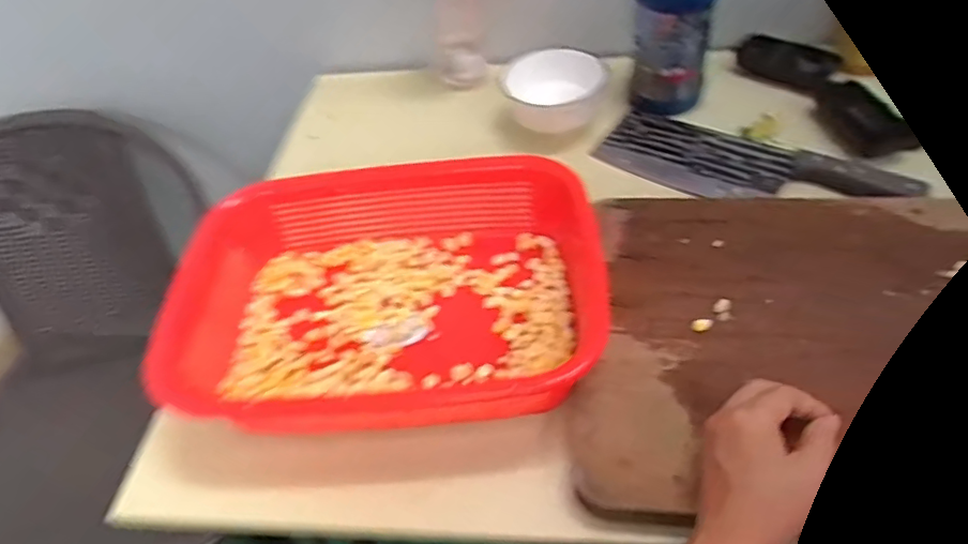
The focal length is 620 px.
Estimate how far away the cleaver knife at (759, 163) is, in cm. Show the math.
Edges: (617, 125), (926, 195)
Real size parallel to the image plane ~ 31.6 cm
Size in pixels = sqrt((926 - 617)**2 + (195 - 125)**2) = 317 px
Depth = focal length * real size / size in pixels = 620 * 31.6 / 317 = 61.8 cm
